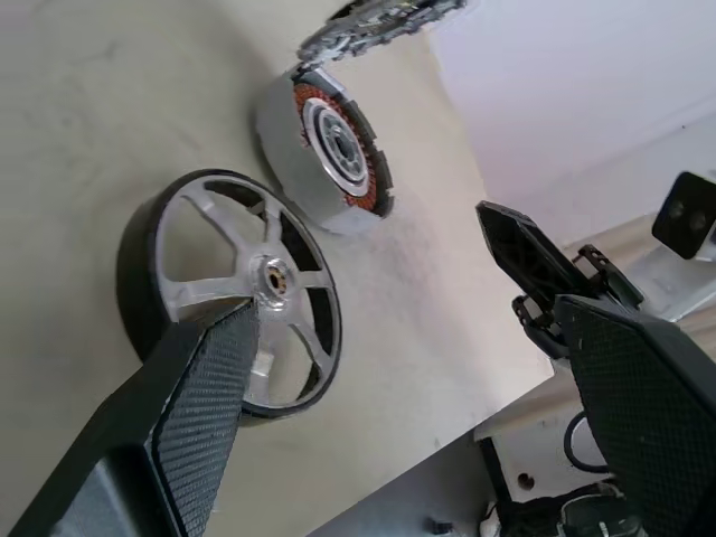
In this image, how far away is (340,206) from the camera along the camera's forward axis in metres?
0.214

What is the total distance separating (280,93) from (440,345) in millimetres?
215

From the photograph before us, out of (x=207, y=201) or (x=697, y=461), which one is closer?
(x=697, y=461)

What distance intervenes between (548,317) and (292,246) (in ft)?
0.497

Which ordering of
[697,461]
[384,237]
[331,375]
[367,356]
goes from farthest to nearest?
[384,237], [367,356], [331,375], [697,461]

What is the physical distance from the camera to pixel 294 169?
0.205 meters

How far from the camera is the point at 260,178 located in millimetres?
209

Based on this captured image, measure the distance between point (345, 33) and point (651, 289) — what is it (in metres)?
0.212

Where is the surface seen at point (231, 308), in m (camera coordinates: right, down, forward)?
(-0.026, 0.007, 0.089)

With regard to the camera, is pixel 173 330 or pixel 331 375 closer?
pixel 173 330

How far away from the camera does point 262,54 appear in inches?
10.18

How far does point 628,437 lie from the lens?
0.076m

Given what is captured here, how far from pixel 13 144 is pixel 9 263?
34 millimetres

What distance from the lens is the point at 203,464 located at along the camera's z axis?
70 mm

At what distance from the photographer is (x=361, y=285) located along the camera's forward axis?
0.265 metres

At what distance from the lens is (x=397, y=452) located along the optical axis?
0.233 meters

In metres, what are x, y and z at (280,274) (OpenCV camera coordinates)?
(-0.027, 0.001, 0.148)

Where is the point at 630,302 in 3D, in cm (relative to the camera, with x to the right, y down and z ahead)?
(14.5, 1.7, 23.4)

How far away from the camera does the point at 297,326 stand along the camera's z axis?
150mm

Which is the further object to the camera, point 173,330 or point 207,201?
point 207,201

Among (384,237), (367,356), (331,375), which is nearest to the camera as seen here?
(331,375)
